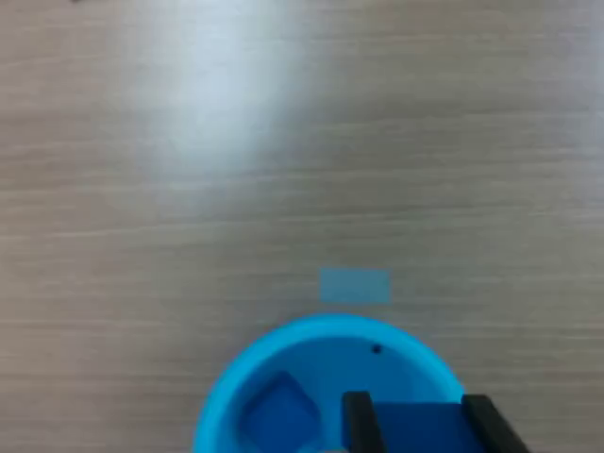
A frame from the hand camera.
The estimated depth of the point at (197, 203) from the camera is 27.6 centimetres.
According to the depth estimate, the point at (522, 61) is 27.7 centimetres from the camera.
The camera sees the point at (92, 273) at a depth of 27.6 centimetres.
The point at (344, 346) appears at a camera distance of 26.8 centimetres.
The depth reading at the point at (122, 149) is 27.6 centimetres.
